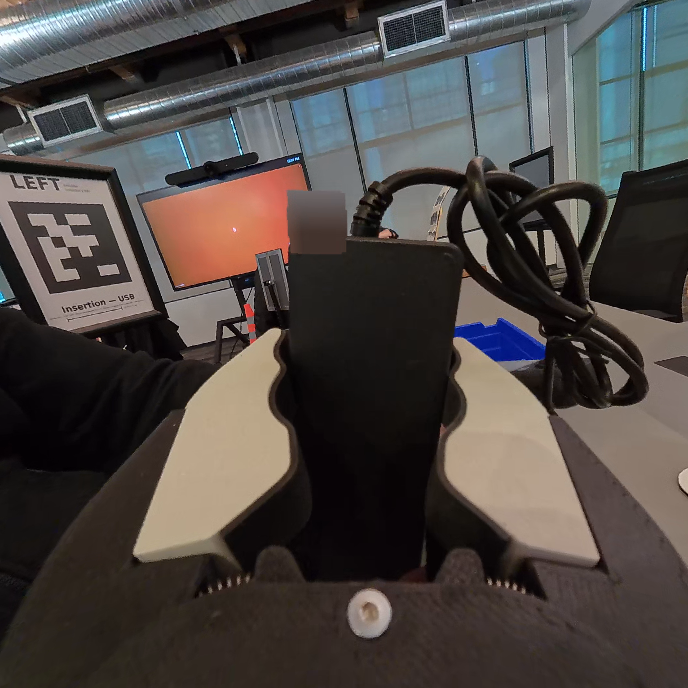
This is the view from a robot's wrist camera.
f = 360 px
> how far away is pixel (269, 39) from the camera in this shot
4.16 meters
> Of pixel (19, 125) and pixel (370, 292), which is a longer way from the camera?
pixel (19, 125)
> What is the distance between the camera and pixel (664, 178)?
1.08 meters
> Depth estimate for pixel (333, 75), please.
4.09 meters
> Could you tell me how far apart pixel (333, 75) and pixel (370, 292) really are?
4.90 meters
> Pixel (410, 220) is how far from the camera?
5.02 meters
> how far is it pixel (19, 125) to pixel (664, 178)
5.83 meters
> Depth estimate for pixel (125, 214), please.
0.80 meters
